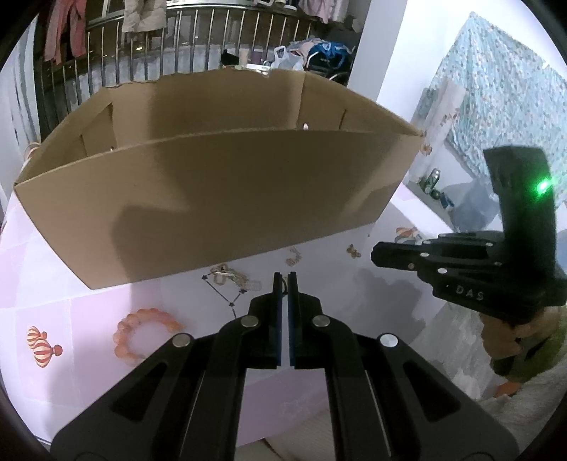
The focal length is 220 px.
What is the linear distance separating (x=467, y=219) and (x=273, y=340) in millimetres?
1599

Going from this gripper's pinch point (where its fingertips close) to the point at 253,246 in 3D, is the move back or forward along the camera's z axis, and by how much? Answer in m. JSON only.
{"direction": "forward", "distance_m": 0.036}

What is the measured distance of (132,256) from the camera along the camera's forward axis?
4.65 inches

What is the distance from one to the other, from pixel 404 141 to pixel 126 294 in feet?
0.804

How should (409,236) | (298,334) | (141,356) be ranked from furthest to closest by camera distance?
1. (409,236)
2. (141,356)
3. (298,334)

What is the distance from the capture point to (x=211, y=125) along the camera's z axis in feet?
0.910

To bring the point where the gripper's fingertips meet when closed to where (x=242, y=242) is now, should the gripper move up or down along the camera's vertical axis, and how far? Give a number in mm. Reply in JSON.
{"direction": "up", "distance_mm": 23}

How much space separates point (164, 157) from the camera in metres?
0.081

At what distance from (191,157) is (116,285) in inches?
5.08

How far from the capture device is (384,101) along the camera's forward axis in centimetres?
105.0

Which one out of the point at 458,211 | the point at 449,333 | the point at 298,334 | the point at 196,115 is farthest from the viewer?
the point at 458,211

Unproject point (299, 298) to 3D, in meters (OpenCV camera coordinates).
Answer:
(0.006, 0.032, 0.095)

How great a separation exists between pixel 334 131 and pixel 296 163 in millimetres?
28

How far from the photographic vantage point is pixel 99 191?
75 millimetres

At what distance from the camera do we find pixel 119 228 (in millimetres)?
97

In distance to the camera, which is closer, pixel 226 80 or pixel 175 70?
pixel 226 80

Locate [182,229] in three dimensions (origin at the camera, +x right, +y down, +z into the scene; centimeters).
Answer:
(-6.2, 0.2, 12.1)

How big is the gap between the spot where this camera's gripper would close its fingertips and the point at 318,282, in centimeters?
5.1

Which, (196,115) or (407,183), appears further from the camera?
(407,183)

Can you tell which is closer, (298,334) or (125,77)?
(298,334)

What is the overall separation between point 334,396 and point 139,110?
12.93 inches

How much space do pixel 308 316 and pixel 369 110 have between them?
213 mm

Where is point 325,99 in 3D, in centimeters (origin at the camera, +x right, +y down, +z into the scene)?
(5.4, -17.1, 25.5)

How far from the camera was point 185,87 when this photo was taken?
0.219m

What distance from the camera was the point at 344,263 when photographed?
0.620 ft

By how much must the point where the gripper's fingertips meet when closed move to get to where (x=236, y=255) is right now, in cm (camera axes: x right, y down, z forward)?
(-3.8, -1.2, 3.7)

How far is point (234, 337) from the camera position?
69 mm
